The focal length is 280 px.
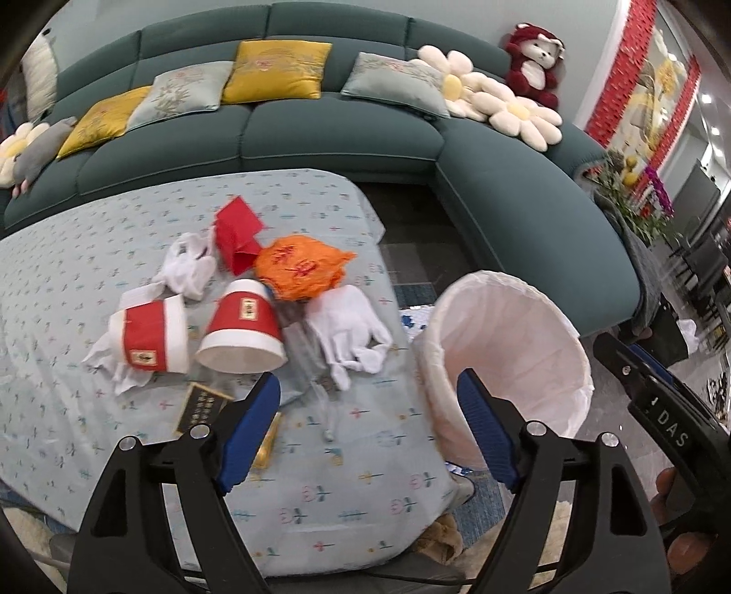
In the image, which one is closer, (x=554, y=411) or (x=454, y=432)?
(x=454, y=432)

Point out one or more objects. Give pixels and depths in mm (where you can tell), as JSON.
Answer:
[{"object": "lined bin", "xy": [507, 347], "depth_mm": 424}, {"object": "red paper scrap", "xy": [238, 236], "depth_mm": 307}, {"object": "tablecloth", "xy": [69, 283]}, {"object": "crumpled orange bag", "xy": [304, 265], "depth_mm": 296}]

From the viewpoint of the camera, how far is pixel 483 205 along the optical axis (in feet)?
2.30

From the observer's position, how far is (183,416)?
0.20 meters

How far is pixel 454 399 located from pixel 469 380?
0.15 meters

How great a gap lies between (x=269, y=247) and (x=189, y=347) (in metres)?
0.15

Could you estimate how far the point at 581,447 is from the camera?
2.40 inches

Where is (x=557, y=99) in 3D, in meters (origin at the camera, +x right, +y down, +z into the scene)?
(1.223, -1.264, 1.147)

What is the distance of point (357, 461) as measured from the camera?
0.723ft

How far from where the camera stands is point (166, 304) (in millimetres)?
239

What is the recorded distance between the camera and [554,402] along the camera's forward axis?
31.2cm

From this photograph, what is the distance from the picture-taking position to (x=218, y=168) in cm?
74.4

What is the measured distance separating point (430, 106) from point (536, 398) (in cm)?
104.2

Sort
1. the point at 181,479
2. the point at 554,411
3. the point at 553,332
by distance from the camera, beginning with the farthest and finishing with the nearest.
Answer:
1. the point at 553,332
2. the point at 554,411
3. the point at 181,479

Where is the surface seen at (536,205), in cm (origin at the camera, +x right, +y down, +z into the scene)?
(47.3, -25.5, 65.4)

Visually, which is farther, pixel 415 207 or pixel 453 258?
pixel 415 207

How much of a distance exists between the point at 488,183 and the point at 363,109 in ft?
1.71

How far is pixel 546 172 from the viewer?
851 mm
